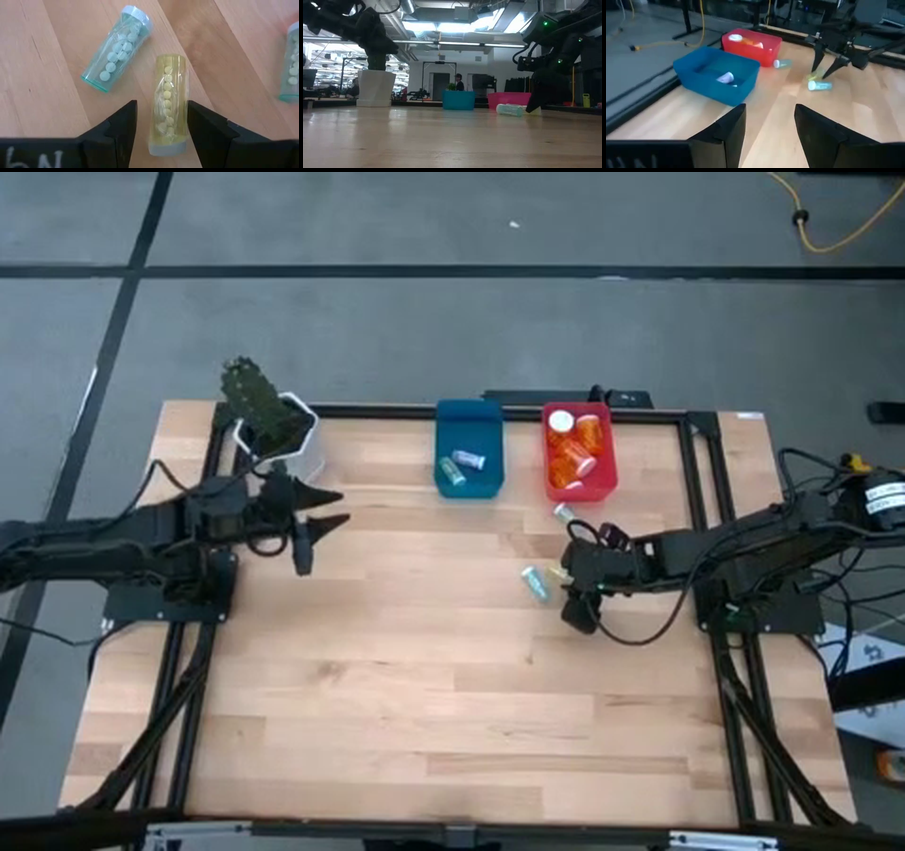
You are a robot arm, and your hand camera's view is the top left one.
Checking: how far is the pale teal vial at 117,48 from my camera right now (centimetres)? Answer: About 10.4 cm
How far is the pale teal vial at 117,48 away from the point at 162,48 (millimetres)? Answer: About 41 mm
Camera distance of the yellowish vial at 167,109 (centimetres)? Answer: About 11.2 cm
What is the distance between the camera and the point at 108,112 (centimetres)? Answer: About 11.6 cm
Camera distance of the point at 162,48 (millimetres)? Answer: About 128 mm
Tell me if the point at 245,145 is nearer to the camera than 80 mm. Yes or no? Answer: Yes
